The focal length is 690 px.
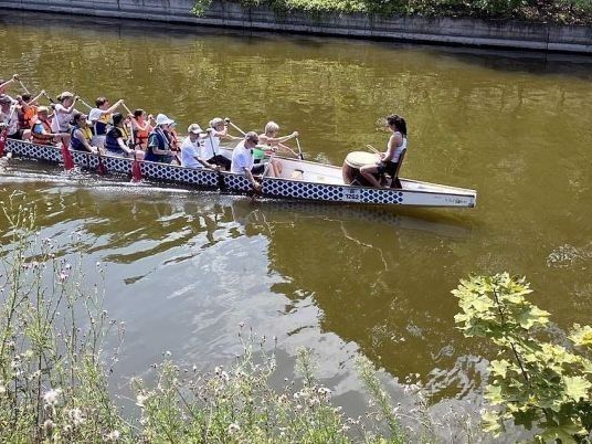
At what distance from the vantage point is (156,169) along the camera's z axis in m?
14.5

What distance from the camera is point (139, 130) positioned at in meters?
15.1

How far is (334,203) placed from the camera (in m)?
13.7

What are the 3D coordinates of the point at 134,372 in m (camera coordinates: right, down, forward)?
(-2.03, 1.89, 8.58)

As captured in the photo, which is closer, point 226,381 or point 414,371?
point 226,381

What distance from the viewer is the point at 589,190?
14.7 meters

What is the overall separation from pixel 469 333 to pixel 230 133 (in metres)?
13.7

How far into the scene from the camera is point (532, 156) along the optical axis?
16.7m

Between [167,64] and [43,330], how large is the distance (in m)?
21.0

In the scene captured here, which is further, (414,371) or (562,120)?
(562,120)

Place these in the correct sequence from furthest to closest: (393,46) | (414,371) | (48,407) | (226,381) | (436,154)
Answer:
(393,46) > (436,154) > (414,371) > (226,381) > (48,407)

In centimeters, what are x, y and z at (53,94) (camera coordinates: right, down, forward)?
(-754, -397, 2113)

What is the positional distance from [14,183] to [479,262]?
9549 mm

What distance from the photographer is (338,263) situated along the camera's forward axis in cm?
1171

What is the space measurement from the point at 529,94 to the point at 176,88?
11112 millimetres

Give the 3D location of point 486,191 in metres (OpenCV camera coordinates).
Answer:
(3.93, -0.63, 14.51)

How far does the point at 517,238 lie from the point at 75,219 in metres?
8.15

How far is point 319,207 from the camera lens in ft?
44.8

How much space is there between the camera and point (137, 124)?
15156 mm

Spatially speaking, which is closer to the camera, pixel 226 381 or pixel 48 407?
pixel 48 407

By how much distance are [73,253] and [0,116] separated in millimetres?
6006

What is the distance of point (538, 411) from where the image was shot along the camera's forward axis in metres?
5.04

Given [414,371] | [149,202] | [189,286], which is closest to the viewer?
[414,371]
